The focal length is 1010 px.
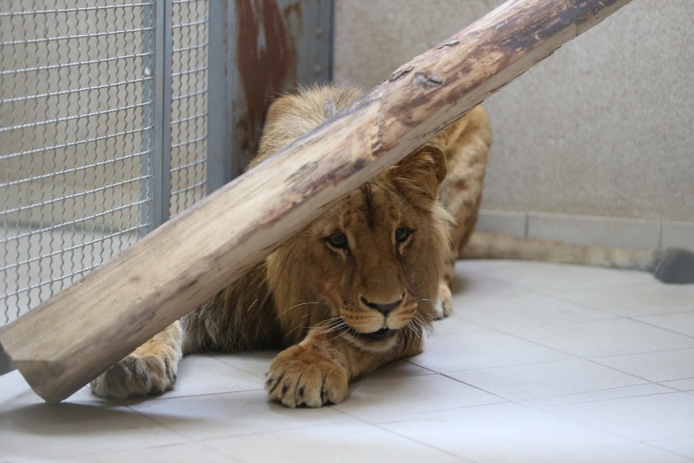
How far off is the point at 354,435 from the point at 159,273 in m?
0.71

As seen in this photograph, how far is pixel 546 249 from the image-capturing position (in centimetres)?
565

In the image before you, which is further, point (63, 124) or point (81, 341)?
point (63, 124)

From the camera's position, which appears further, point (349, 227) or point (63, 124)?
point (63, 124)

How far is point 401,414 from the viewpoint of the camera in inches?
121

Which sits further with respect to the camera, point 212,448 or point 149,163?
point 149,163

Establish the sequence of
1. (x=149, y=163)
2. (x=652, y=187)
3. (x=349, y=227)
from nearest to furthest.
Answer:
(x=349, y=227) → (x=149, y=163) → (x=652, y=187)

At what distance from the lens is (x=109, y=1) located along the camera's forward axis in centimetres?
427

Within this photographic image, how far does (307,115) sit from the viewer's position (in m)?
3.65

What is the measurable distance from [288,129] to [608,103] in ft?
8.81

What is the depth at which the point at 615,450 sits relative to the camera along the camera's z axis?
2.76m

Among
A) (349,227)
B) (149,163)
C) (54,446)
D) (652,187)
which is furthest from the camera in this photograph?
(652,187)

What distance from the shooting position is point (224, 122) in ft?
15.4

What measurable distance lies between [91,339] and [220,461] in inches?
19.6

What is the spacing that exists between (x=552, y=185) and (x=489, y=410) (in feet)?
9.65

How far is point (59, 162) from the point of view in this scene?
585cm

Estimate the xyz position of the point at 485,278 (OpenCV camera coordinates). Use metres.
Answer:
(0.73, 0.25, 5.32)

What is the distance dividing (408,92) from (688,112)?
3.08 meters

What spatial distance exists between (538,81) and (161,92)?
8.07 feet

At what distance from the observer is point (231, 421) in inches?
116

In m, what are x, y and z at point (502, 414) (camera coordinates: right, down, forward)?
(0.47, 0.56, 3.09)

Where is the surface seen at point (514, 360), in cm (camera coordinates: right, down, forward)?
(62, 48, 376)

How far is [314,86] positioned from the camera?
3998 millimetres
